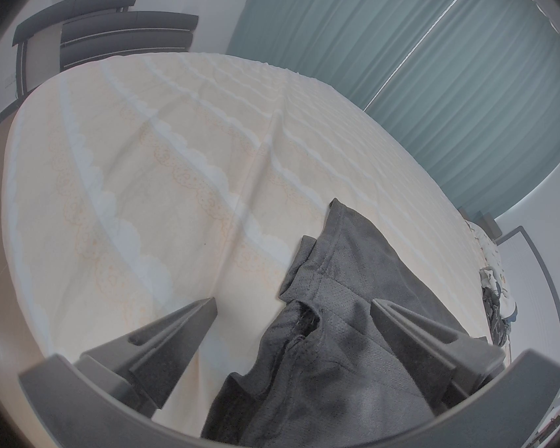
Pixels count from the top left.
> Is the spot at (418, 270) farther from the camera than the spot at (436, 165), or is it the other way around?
The spot at (436, 165).
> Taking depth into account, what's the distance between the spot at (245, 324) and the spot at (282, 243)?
5.9 cm.
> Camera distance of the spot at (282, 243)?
12.1 cm.
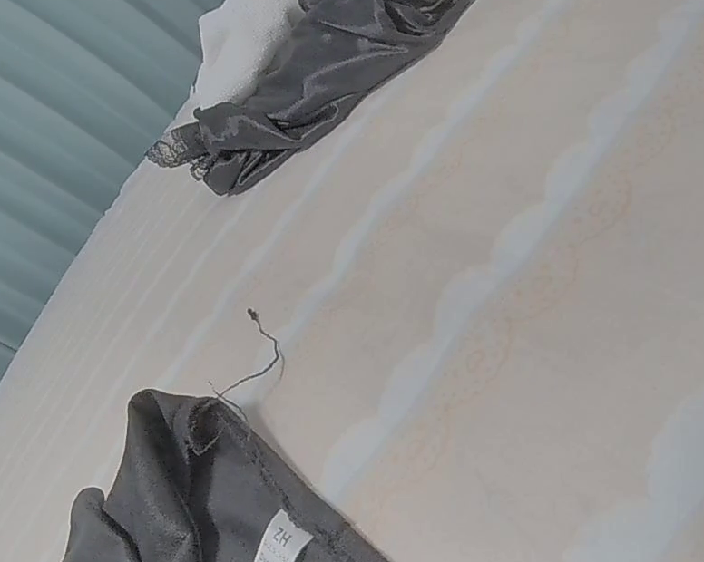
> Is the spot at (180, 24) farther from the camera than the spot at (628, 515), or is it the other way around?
The spot at (180, 24).
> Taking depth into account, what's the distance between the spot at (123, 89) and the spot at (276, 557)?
162.9 cm.
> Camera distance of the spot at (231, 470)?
15.9 cm.
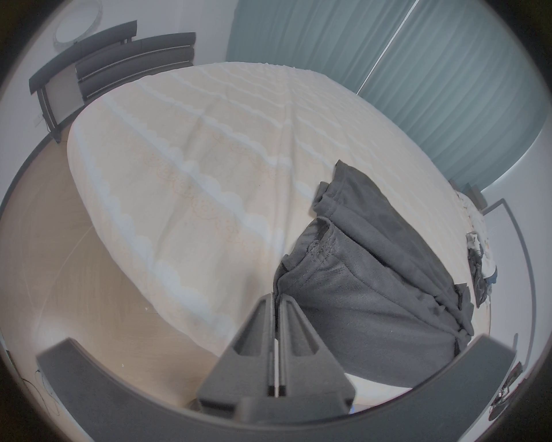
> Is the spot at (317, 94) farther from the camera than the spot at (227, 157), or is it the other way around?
The spot at (317, 94).
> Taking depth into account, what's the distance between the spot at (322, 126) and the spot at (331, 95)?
37.1 cm.
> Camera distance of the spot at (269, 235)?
11.8 cm.
